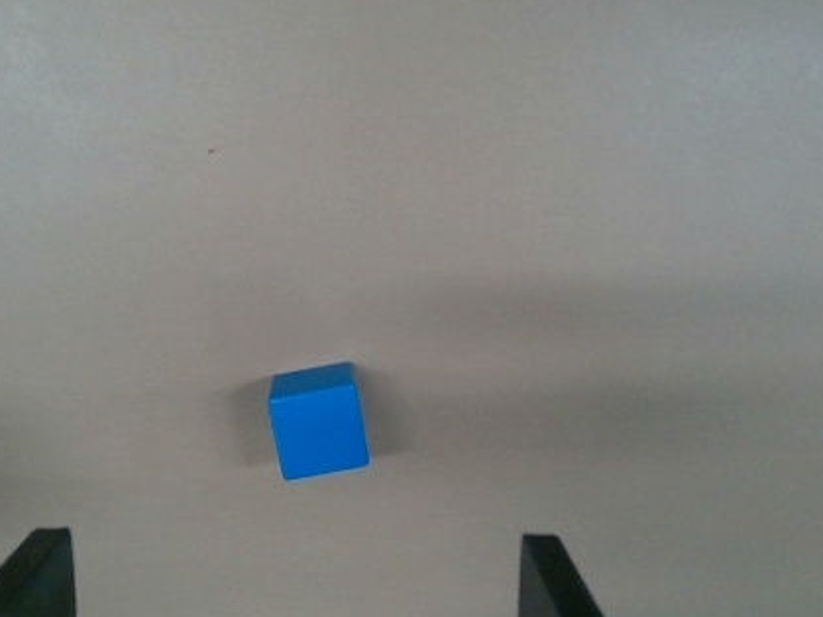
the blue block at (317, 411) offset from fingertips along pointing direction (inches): 10.1
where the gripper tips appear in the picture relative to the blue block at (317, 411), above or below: below
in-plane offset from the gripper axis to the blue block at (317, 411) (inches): 0.3 left, 1.8 down
